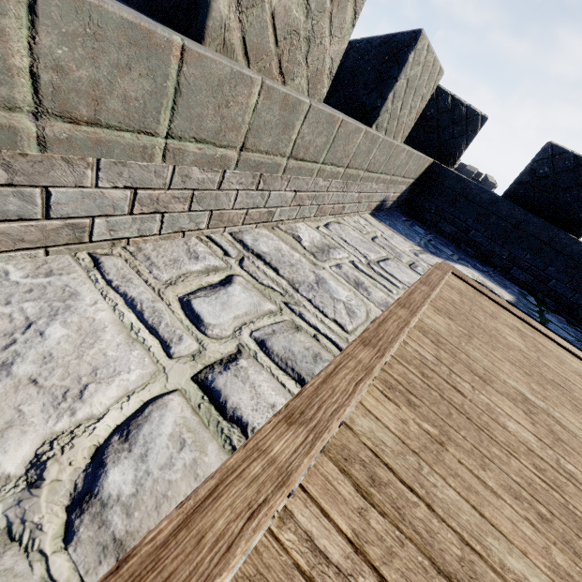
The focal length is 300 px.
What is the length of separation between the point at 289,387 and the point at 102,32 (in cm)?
155

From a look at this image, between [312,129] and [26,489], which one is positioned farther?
[312,129]

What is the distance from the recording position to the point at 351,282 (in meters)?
2.57

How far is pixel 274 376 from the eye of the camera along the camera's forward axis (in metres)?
1.43

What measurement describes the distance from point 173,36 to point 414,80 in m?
3.43

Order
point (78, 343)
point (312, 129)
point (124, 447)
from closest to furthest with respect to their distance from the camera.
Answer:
point (124, 447), point (78, 343), point (312, 129)

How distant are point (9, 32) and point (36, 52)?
0.07m

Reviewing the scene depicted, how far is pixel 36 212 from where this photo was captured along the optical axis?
1.26 m

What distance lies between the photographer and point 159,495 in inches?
35.1

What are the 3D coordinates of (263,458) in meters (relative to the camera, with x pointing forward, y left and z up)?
(1.07, 0.10, -0.60)

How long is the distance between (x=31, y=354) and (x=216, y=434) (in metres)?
0.71

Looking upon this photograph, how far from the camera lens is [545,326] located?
4043 mm

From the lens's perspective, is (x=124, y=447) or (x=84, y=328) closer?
(x=124, y=447)

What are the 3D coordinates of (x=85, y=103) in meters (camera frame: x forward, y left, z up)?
(1.15, 0.78, 0.72)

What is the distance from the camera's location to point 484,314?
3363 millimetres

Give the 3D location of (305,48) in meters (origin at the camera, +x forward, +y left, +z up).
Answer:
(2.12, -0.10, 1.70)

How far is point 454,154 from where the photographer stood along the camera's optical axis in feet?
19.1

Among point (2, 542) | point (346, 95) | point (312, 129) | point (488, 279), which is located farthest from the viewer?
point (488, 279)

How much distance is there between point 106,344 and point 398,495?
1.34 meters

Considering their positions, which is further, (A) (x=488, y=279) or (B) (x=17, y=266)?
(A) (x=488, y=279)

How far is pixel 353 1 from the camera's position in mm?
2176

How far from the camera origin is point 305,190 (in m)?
2.82

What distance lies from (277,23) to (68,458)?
7.88 ft
